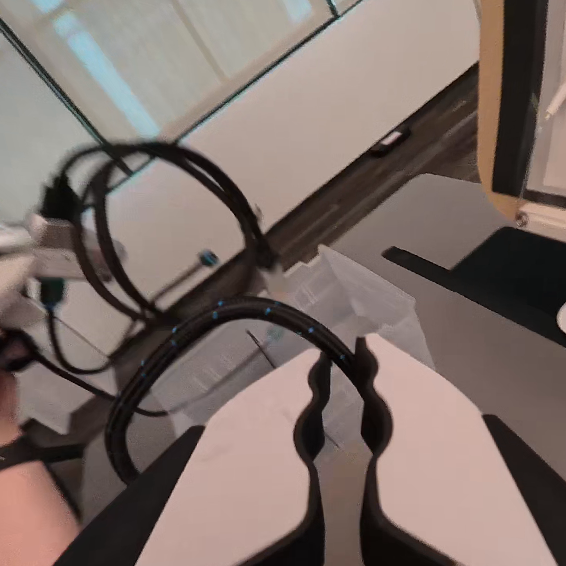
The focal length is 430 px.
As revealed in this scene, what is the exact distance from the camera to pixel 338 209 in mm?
2789

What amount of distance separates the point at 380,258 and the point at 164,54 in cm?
248.4

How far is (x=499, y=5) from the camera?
320 millimetres

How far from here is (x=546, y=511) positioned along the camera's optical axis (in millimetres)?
61

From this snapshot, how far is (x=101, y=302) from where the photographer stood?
2849 millimetres

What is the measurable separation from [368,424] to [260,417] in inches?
1.01

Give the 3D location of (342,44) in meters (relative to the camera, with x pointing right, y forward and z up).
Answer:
(0.409, 2.944, 1.403)

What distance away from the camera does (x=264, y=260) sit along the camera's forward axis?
1.191 feet

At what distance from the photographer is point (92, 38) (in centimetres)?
263.1

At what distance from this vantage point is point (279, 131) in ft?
9.710

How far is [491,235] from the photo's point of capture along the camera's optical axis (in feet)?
1.791

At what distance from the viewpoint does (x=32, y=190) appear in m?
2.697

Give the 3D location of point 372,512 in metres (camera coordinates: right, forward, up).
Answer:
(0.015, 0.066, -0.039)

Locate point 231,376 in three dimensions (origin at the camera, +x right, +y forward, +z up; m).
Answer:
(-0.064, 0.567, -0.128)
